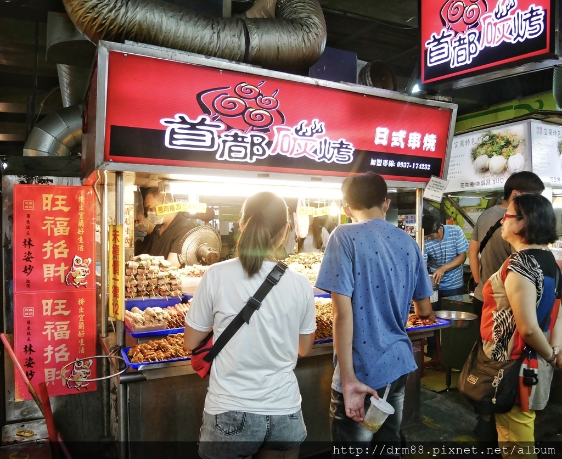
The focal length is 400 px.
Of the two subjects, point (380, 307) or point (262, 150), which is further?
point (262, 150)

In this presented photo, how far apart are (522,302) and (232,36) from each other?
10.5 ft

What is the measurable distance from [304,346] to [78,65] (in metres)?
5.77

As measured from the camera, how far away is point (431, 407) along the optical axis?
17.2 ft

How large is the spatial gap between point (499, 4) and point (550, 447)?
478cm

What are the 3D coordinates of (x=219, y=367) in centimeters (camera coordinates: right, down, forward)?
(-34, 77, 219)

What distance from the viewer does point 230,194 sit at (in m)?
4.63

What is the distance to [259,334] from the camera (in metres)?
2.16

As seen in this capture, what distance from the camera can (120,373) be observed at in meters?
2.80

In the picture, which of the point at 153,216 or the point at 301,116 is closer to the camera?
the point at 301,116

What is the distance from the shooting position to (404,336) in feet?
8.63

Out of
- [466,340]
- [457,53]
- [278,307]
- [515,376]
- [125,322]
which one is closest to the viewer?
[278,307]

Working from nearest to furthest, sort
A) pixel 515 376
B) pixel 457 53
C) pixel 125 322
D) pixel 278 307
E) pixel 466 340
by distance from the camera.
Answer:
pixel 278 307
pixel 515 376
pixel 125 322
pixel 457 53
pixel 466 340

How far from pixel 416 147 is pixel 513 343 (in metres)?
2.34

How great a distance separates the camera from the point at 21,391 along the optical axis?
12.5 ft

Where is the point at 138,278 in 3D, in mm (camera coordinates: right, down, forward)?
(-1640, 559, 4551)

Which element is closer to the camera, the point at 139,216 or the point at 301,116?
the point at 301,116

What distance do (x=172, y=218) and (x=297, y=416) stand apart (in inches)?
168

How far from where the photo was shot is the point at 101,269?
372 cm

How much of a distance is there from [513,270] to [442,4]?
11.3 feet

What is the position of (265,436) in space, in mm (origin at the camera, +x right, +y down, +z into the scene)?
(-83, 1137, 2176)

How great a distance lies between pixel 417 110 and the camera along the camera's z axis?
437 cm

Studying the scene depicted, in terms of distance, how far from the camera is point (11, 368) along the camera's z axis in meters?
3.80
